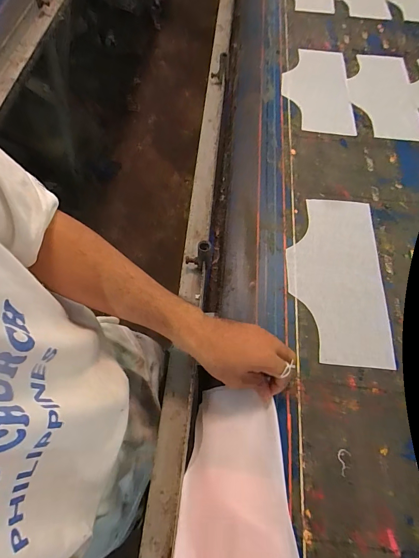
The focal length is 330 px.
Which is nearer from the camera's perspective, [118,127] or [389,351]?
[389,351]

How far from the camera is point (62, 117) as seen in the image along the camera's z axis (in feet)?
6.402

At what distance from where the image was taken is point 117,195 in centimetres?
162.5

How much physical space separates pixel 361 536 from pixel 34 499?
0.363 metres

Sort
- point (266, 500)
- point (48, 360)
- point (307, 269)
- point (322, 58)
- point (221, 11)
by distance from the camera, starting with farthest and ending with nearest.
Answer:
point (221, 11) > point (322, 58) > point (307, 269) > point (266, 500) > point (48, 360)

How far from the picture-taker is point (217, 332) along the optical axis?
1.314ft

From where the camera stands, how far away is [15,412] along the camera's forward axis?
0.242 m

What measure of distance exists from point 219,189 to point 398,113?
442 mm

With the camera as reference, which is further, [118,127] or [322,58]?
[118,127]

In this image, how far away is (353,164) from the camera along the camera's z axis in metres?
0.648

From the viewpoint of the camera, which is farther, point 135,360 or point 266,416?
point 135,360

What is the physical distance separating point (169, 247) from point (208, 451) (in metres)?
1.292

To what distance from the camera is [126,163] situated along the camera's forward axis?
1702 millimetres

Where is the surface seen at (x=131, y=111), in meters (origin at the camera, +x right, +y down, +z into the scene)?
(-0.465, -1.002, 1.955)

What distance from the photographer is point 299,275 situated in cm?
53.1

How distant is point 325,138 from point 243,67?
334mm

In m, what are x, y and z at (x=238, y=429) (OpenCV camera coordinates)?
(0.038, 0.198, 0.431)

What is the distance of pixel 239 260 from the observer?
1.814 ft

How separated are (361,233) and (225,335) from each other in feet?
1.100

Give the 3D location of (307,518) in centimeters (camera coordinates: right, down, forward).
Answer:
(11.6, 28.6, 39.0)

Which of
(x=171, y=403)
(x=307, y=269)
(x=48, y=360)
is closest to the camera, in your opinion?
(x=48, y=360)

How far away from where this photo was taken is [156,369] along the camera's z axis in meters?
0.643

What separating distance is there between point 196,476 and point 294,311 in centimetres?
26.5
